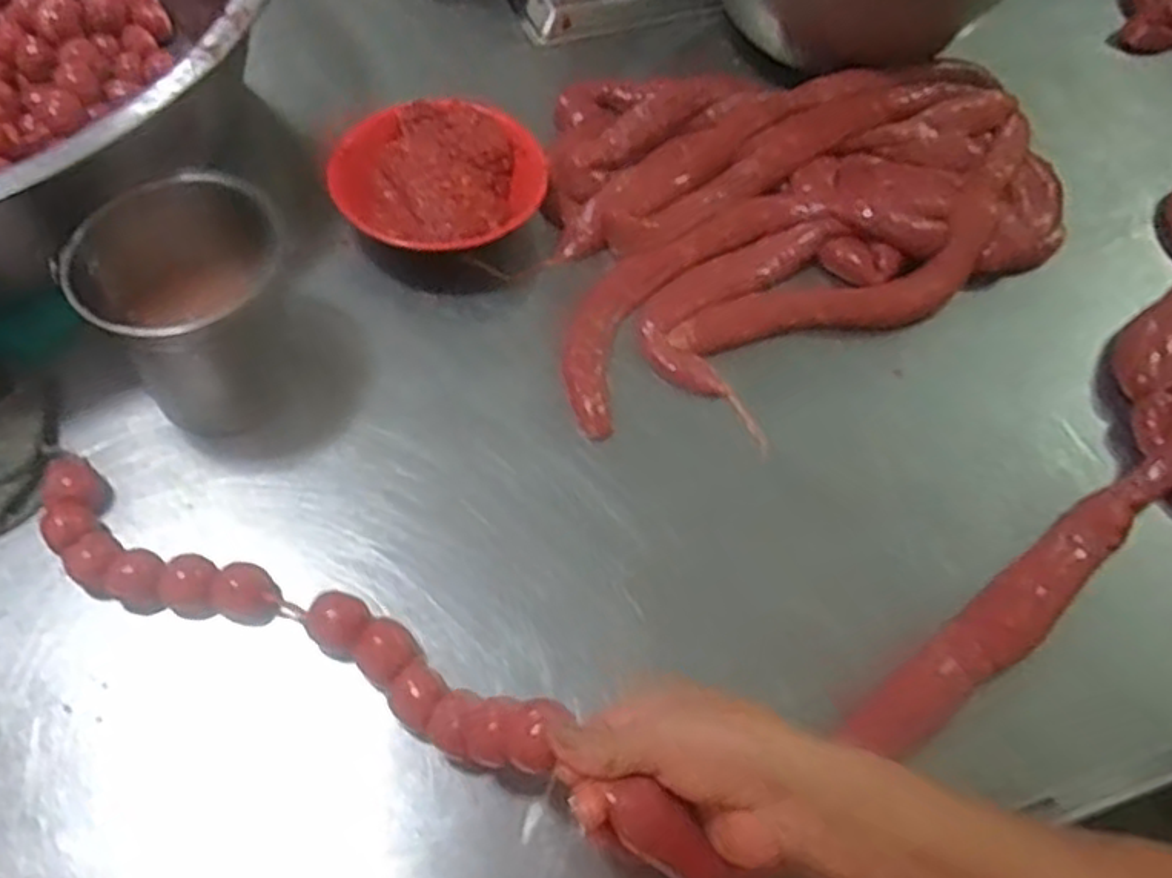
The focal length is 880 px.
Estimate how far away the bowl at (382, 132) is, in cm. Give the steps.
Edge pixels: (324, 173), (548, 173)
Actual span ≈ 18.8 cm
Apparent span = 548 − 324 = 224 px
Depth = focal length × actual span / apparent span = 880 × 18.8 / 224 = 73.9 cm
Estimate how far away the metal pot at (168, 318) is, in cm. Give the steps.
Edge pixels: (194, 170), (195, 436)
Actual span ≈ 18.4 cm
Apparent span = √((195 − 194)² + (436 − 170)²) = 266 px
Depth = focal length × actual span / apparent span = 880 × 18.4 / 266 = 60.9 cm
